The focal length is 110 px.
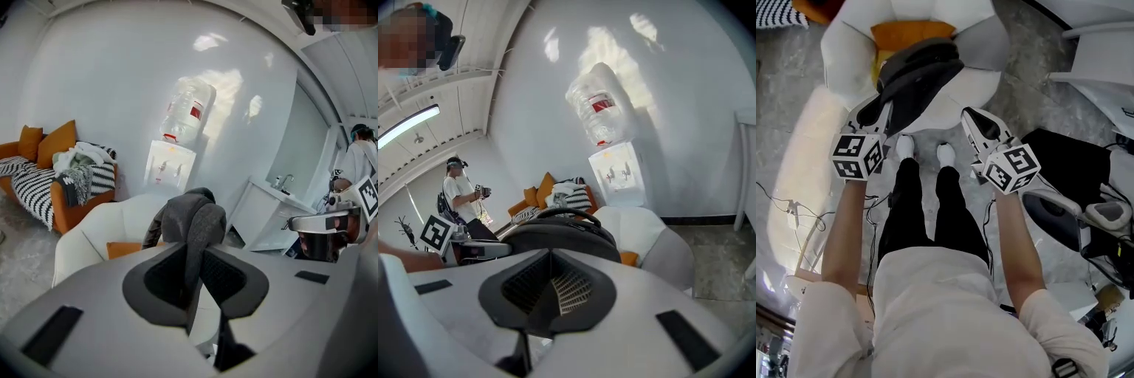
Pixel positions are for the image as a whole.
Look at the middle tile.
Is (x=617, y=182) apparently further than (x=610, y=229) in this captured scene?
Yes

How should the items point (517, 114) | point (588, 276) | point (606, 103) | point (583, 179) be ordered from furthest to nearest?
1. point (517, 114)
2. point (583, 179)
3. point (606, 103)
4. point (588, 276)

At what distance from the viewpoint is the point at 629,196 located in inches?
27.42

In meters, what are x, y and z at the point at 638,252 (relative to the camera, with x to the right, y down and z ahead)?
(0.356, 0.302, 0.464)

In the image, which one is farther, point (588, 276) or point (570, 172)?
point (570, 172)

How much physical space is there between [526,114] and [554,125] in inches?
22.32

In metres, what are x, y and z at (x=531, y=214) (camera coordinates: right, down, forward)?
(-0.516, 0.379, 1.579)

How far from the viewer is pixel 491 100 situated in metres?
1.613

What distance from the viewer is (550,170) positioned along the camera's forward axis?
5.202 ft

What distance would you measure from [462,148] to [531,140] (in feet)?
7.513

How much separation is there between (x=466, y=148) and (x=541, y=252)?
137.88 inches

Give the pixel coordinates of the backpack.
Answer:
(560, 228)

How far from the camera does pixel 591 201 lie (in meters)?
1.213

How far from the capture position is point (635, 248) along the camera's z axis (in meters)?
0.476

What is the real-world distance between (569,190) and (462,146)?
312.5cm

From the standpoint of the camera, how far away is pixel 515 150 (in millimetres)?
1963

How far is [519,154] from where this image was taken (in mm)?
1937

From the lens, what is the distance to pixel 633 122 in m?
0.666
